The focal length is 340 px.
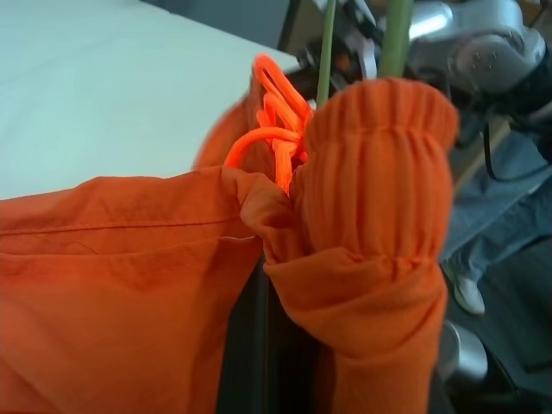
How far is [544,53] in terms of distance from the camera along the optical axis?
0.250 meters

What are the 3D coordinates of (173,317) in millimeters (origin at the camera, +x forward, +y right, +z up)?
(97, -29, -31)

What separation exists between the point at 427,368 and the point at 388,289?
0.017m

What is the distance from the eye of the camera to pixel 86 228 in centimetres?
12.2

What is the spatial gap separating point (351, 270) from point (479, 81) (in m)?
0.264

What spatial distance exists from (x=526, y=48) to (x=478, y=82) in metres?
0.035

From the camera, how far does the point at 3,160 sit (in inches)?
9.83

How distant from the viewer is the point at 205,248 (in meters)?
0.104

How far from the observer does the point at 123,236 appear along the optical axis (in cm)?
11.9

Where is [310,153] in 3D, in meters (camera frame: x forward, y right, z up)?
(0.068, 0.007, 0.011)

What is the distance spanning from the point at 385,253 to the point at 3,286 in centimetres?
12.7

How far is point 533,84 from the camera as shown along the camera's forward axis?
0.258 m

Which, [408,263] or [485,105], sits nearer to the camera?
[408,263]

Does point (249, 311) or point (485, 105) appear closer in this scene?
point (249, 311)

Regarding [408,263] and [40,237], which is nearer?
[408,263]

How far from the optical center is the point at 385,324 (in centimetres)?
6.2

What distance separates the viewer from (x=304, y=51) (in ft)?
0.791
